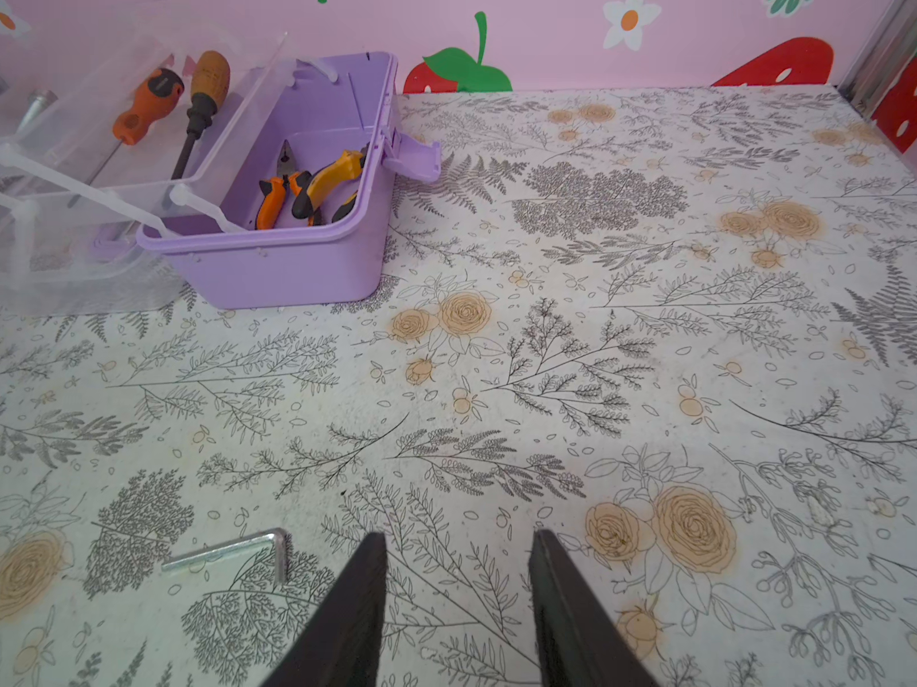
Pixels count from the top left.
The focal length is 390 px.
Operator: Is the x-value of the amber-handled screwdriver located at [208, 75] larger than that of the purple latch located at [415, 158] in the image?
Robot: no
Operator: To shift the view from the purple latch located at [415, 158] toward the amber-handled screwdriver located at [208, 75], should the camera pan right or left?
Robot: left
